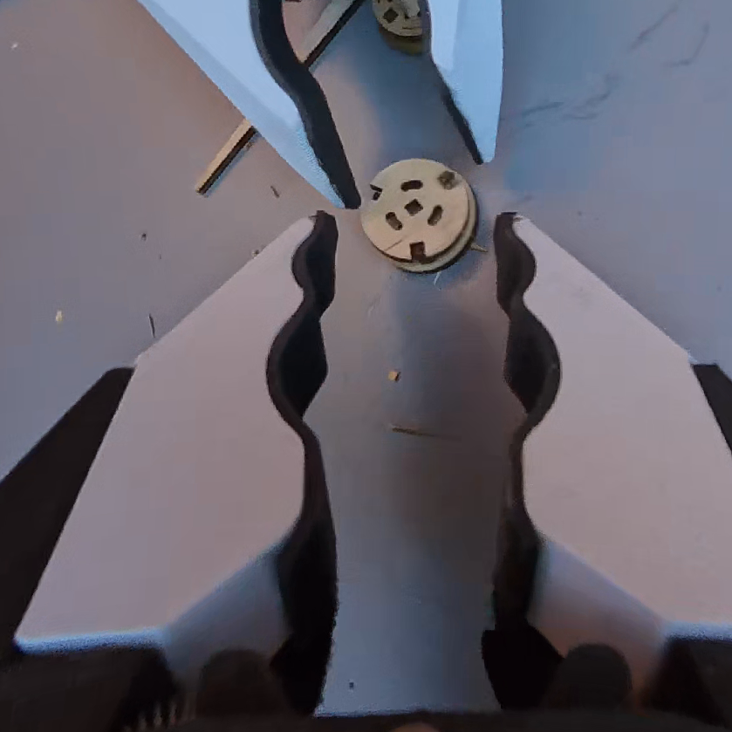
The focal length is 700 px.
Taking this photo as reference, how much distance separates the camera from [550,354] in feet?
0.311

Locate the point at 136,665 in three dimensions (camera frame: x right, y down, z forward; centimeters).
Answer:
(-1.9, 2.5, 6.7)

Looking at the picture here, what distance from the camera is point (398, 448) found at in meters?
0.161

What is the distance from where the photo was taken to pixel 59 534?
7.7 cm

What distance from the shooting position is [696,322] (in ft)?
0.437

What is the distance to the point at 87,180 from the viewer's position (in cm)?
21.4

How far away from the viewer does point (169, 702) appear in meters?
0.072

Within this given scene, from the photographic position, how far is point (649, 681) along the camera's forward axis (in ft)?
0.222

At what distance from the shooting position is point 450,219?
15.1cm

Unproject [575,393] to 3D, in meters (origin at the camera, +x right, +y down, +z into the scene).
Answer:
(0.027, 0.003, 0.088)

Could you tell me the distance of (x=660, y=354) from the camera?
9.2 centimetres
